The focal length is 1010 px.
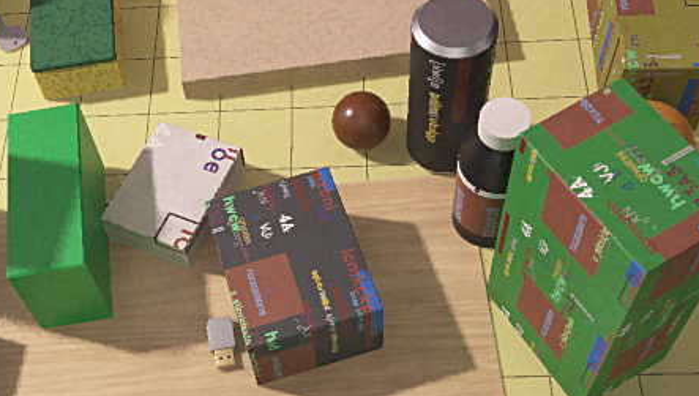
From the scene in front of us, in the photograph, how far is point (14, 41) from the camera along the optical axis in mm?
804

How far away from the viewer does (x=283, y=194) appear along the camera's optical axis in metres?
0.652

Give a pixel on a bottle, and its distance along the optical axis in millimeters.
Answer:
[486,169], 624 millimeters

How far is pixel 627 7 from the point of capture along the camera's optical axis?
713mm

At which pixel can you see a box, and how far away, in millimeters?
(172,194), 688 millimeters

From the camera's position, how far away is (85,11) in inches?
30.29

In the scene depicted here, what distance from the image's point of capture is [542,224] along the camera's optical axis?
0.552 meters

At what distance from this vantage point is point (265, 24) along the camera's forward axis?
30.72 inches

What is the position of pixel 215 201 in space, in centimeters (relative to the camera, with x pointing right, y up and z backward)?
(-8.7, -0.2, -65.0)

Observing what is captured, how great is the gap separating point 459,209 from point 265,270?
0.460 ft

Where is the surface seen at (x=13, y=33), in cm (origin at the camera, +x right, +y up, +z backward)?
(-27.4, 13.4, -80.8)

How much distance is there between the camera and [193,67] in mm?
760

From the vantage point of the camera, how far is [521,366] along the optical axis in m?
0.650
